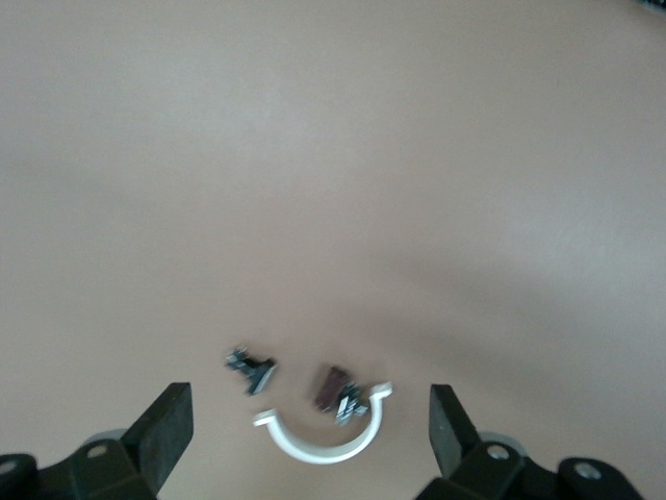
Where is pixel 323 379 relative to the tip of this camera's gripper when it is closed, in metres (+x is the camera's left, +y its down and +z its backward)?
(0.009, 0.119, -0.421)

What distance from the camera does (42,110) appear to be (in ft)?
1.770

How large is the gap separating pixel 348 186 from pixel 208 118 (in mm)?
206

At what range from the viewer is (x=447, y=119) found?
51.8 centimetres

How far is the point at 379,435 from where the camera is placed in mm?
595

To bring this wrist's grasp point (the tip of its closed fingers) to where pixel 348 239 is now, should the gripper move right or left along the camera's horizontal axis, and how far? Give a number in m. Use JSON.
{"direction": "right", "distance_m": 0.026}

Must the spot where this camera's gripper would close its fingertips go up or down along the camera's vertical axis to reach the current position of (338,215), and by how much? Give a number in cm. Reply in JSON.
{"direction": "up", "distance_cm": 11.5}

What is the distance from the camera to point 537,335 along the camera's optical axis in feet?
1.839

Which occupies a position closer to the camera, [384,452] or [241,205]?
[241,205]

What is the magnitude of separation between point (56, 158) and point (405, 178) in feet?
1.565

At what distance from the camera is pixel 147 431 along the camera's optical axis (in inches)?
4.58

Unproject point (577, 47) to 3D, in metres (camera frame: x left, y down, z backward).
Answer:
(-0.300, -0.258, -0.497)

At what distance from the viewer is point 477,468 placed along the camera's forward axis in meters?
0.098

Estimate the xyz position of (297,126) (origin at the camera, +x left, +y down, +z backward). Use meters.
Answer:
(0.051, -0.168, -0.529)

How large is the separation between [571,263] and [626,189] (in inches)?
4.59

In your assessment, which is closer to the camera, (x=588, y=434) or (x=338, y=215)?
(x=338, y=215)

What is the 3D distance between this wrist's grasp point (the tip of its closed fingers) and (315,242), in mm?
397

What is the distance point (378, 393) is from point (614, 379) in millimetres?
335

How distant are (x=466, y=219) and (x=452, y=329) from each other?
0.509ft

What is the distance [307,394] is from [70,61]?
1.825 feet

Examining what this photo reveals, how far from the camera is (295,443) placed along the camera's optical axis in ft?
1.948

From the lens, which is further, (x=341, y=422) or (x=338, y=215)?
(x=341, y=422)

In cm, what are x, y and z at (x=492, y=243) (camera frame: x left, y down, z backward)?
(-21.1, -1.5, -54.2)

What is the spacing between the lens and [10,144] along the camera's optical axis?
0.549 meters

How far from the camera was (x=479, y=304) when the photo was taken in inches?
21.93
